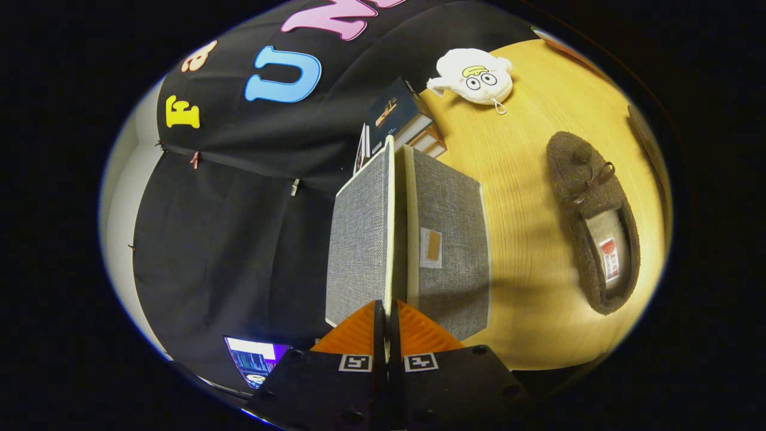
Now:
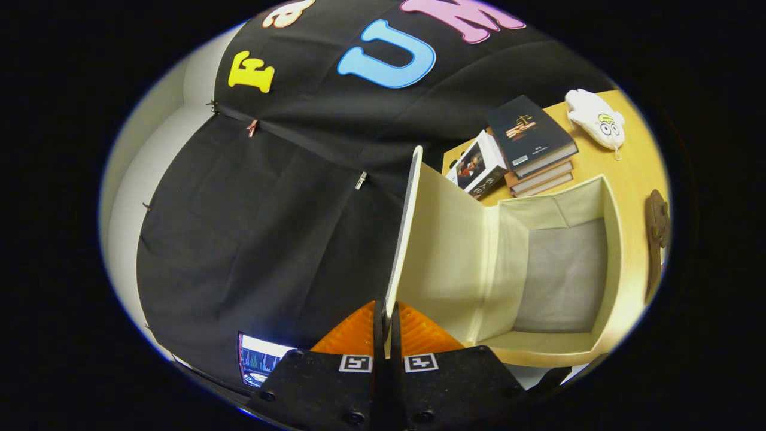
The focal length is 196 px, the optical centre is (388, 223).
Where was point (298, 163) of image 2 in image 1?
[238, 182]
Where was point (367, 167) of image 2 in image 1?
[298, 174]
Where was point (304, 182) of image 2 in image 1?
[246, 198]
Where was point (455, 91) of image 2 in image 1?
[347, 90]
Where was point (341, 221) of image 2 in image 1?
[283, 226]
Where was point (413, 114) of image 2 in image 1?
[318, 120]
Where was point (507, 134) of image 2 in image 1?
[376, 123]
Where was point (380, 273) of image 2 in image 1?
[328, 267]
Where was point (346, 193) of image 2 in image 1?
[284, 201]
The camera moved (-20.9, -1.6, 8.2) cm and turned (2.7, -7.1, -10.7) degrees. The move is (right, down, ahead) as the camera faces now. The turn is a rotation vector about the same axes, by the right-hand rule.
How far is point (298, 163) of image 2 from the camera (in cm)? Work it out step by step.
In image 1: (238, 182)
Lens distortion: too large to triangulate
Estimated depth ≈ 83.8 cm
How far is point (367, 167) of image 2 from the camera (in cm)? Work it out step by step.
In image 1: (298, 174)
Lens distortion: too large to triangulate
Estimated depth ≈ 96.0 cm
